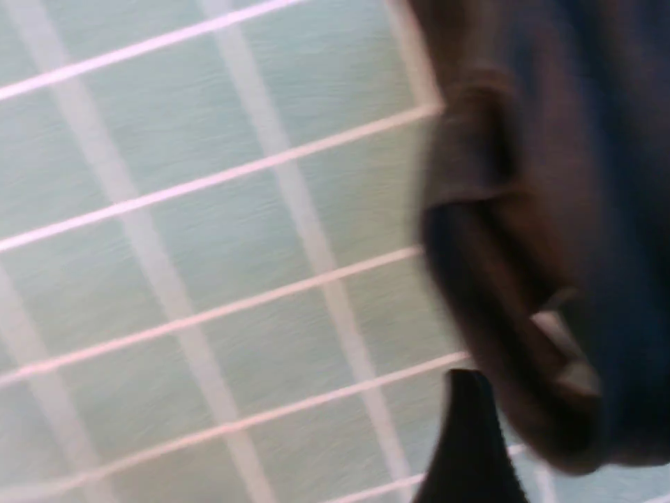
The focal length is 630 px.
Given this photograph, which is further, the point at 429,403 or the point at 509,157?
the point at 429,403

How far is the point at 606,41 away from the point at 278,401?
0.482ft

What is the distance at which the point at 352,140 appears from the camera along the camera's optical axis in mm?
189

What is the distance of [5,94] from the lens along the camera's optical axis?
7.11 inches

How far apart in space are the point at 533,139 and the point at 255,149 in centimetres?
8.0

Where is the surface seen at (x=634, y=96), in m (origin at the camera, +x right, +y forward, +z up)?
(0.082, 0.171, 0.043)

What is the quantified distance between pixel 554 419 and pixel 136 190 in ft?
0.471

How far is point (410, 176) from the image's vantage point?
193mm

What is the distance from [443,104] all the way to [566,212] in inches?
1.85

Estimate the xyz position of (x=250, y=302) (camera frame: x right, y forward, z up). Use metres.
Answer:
(-0.027, 0.201, -0.016)

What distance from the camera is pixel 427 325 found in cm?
20.6

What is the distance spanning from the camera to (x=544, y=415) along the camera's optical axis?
0.190 metres

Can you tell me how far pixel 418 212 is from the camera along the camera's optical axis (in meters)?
0.193

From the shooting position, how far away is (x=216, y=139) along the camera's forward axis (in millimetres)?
187

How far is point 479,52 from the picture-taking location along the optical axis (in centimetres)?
17.0

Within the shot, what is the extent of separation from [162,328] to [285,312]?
1.54 inches

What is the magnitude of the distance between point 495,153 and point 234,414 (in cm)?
11.9

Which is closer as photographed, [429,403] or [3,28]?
[3,28]

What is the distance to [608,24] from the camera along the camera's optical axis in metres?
0.168

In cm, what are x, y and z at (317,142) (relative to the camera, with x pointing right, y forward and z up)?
(-0.5, 18.9, 3.2)

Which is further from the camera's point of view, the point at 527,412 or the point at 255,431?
the point at 255,431
